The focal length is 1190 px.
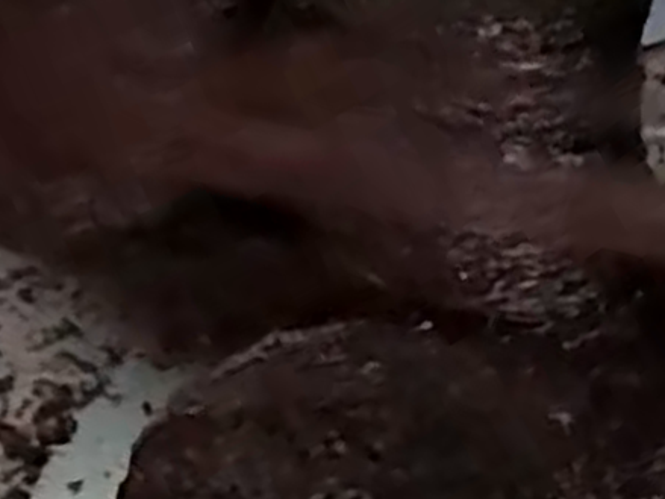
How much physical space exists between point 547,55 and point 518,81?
1.9 cm

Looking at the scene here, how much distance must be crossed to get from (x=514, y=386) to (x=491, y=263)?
0.074 m

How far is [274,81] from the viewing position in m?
0.660

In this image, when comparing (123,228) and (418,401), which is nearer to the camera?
(418,401)

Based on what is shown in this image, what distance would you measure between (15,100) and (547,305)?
1.093 ft

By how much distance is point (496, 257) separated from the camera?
64.2 centimetres

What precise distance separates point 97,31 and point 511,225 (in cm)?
25.1

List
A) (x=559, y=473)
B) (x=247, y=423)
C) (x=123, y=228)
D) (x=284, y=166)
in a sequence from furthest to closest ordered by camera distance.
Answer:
(x=123, y=228) > (x=284, y=166) > (x=247, y=423) > (x=559, y=473)

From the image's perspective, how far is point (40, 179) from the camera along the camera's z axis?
0.780 metres

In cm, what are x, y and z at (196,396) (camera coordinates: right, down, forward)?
(-6.7, 7.3, 61.4)

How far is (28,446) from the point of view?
0.675m

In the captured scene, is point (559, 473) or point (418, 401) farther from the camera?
point (418, 401)

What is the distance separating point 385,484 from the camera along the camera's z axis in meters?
0.561

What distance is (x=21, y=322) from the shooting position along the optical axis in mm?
755

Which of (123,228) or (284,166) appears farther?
(123,228)

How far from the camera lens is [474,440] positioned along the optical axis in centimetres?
57.0

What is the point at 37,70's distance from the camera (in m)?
0.703

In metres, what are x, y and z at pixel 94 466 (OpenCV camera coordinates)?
(-0.122, 0.112, 0.648)

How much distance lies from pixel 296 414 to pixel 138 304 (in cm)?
21.2

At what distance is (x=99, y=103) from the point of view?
722 mm

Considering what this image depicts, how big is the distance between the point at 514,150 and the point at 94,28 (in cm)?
24.3

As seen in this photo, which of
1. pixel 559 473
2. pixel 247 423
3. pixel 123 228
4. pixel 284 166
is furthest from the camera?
pixel 123 228

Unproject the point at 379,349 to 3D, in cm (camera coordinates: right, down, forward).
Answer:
(2.5, 5.2, 62.1)
